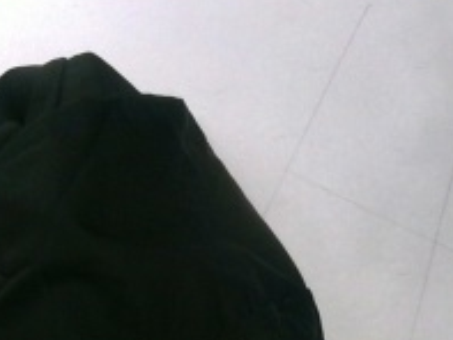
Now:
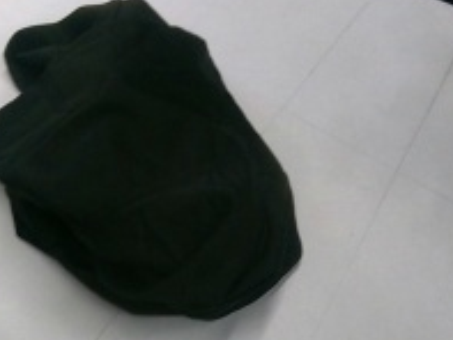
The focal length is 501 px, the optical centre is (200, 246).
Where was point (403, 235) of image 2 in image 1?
out of view
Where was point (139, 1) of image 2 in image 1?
[89, 58]
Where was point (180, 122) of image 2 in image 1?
[169, 280]
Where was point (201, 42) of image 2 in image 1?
[178, 104]
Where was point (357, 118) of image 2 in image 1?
[378, 171]
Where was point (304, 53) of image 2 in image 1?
[303, 85]
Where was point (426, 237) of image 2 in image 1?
out of view
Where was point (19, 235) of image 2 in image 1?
out of view
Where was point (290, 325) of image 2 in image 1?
out of view
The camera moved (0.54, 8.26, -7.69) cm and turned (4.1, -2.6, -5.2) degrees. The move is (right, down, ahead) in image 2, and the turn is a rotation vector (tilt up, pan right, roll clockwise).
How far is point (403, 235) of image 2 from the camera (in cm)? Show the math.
Match in image 1: out of view, so can't triangulate
Depth by eye ≈ 31.8 cm
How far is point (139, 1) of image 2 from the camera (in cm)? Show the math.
Match in image 1: (89, 58)
Lens distortion: small
Corrected for the turn = (89, 58) rotated by (-4.1, 2.6, 5.2) degrees = (130, 91)
Shift in y = 91 - 1 = 90 px
Pixels from centre = 91 - 246 = -155 px
Depth = (focal length * move down - pixels from centre * move ahead) / shift = (501 * 8.26 - (-155) * (-7.69)) / 90 = (4138.26 - 1191.95) / 90 = 2946.31 / 90 = 32.7 cm
